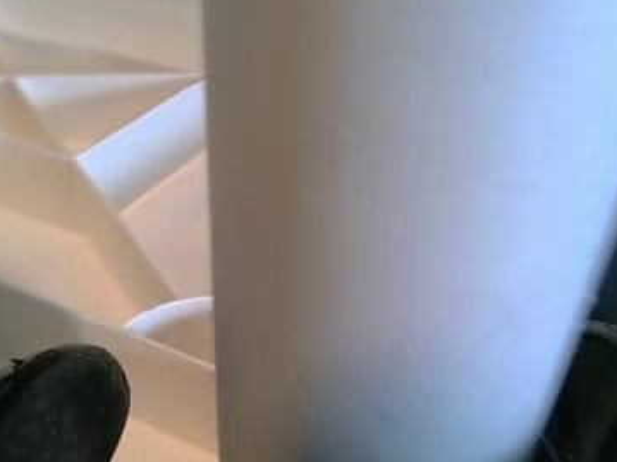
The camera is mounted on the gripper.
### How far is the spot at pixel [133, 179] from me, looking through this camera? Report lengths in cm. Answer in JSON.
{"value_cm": 23.1}

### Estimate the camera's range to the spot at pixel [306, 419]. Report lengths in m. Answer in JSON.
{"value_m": 0.063}

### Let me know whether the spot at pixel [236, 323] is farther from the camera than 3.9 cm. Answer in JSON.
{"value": true}

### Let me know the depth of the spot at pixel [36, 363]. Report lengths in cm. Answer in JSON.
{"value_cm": 8.1}

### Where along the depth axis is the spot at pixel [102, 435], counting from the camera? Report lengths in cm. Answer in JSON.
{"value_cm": 8.5}

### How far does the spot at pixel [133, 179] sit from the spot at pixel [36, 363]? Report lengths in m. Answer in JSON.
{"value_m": 0.155}

